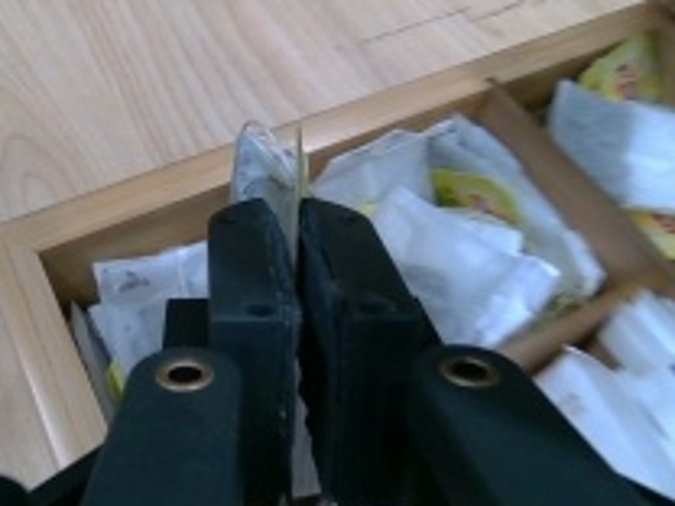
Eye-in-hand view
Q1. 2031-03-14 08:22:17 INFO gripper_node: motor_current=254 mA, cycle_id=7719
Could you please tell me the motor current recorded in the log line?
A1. 254 mA

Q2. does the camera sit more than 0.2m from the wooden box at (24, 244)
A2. nope

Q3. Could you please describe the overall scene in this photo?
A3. A black two-fingered gripper is held over a wooden box divided into compartments, with a thin packet apparently pinched between its fingers. The compartments hold many white packets, along with a few yellow ones. The box rests on a pale surface with a wood-grain pattern.

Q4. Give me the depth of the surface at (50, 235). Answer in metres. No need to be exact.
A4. about 0.16m

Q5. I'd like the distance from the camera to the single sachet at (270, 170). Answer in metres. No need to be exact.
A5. about 0.11m

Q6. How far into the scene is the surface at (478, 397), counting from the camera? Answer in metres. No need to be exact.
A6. about 0.07m

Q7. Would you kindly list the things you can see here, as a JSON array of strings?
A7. ["black gripper", "wooden box with compartments", "white packets", "yellow packets", "wood-grain surface"]

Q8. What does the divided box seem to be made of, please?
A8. It appears to be wood.

